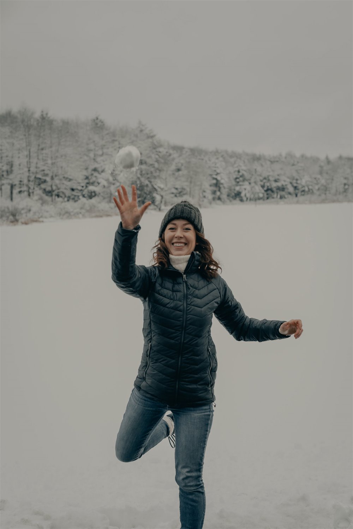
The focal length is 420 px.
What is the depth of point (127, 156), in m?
2.621
